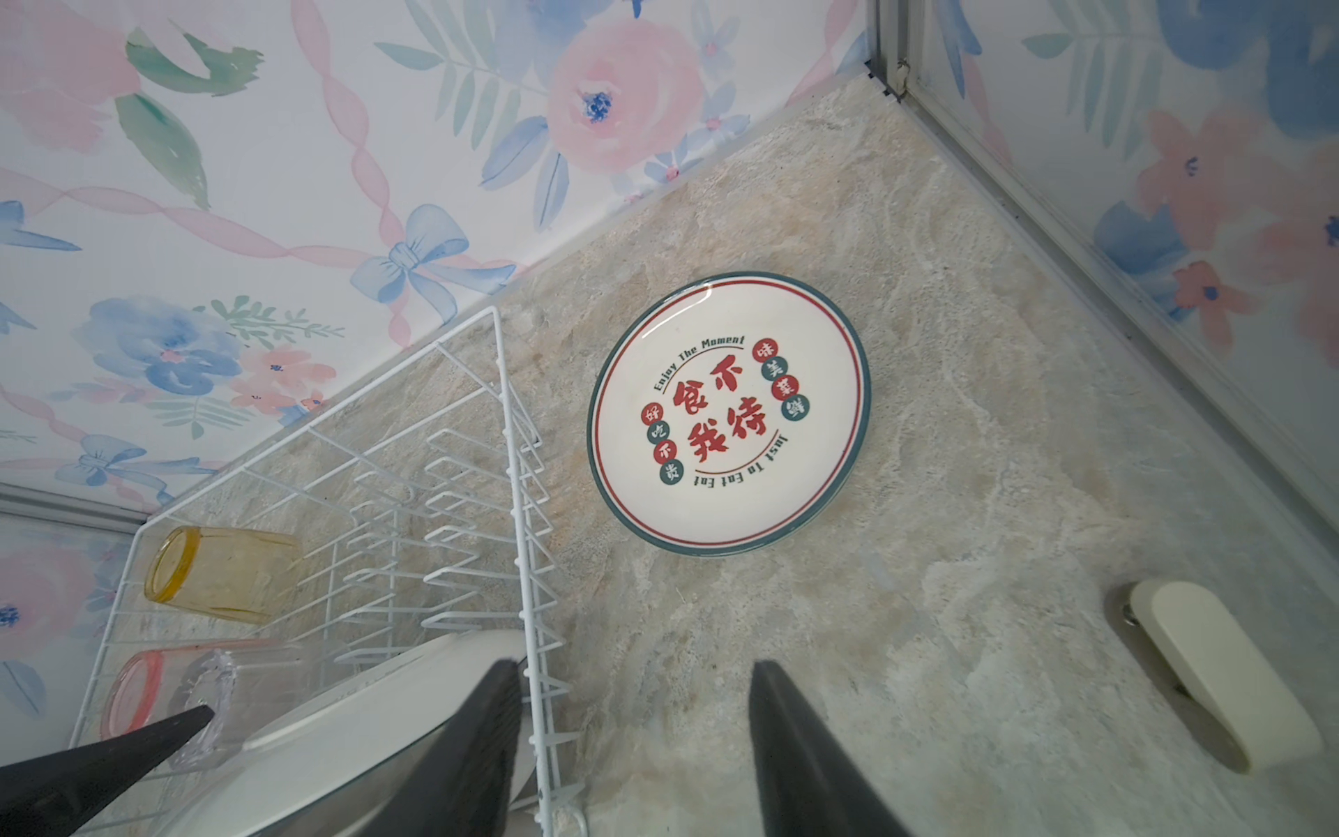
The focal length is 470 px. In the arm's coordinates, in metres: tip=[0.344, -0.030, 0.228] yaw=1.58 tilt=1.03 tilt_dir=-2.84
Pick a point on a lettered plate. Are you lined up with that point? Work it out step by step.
Lettered plate: at (727, 423)
Going straight down, the gripper lands at: (795, 683)
Error right in the picture ≈ -0.018 m
Error up in the picture ≈ 0.152 m
Picture right, in the arm's axes = (cos(yaw), sin(yaw)) = (cos(1.58), sin(1.58)) = (-0.009, 1.000)
Picture up, in the arm's axes = (-sin(yaw), cos(yaw)) = (-1.000, -0.009)
Move = error right × picture right + error up × picture up = -0.018 × (-0.009, 1.000) + 0.152 × (-1.000, -0.009) = (-0.152, -0.019) m
New position = tip + move = (0.344, -0.030) + (-0.152, -0.019) = (0.192, -0.049) m
Distance to move = √((-0.152)² + (-0.019)²) = 0.153 m
Lined up (within 0.02 m)? 0.153 ≥ 0.02, so no
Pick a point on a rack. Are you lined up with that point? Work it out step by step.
Rack: at (402, 483)
Going straight down, the gripper lands at: (795, 683)
Error right in the picture ≈ -0.349 m
Error up in the picture ≈ 0.170 m
Picture right, in the arm's axes = (cos(yaw), sin(yaw)) = (cos(1.58), sin(1.58)) = (-0.009, 1.000)
Picture up, in the arm's axes = (-sin(yaw), cos(yaw)) = (-1.000, -0.009)
Move = error right × picture right + error up × picture up = -0.349 × (-0.009, 1.000) + 0.170 × (-1.000, -0.009) = (-0.167, -0.351) m
New position = tip + move = (0.344, -0.030) + (-0.167, -0.351) = (0.177, -0.381) m
Distance to move = √((-0.167)² + (-0.351)²) = 0.389 m
Lined up (within 0.02 m)? 0.389 ≥ 0.02, so no
